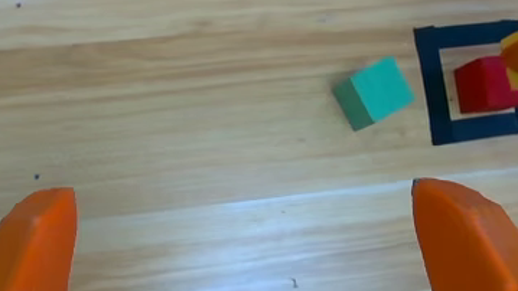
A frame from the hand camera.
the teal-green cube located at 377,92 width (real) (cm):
5.3
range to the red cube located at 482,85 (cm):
44.9
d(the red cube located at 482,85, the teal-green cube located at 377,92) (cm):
9.1
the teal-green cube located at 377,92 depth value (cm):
43.3
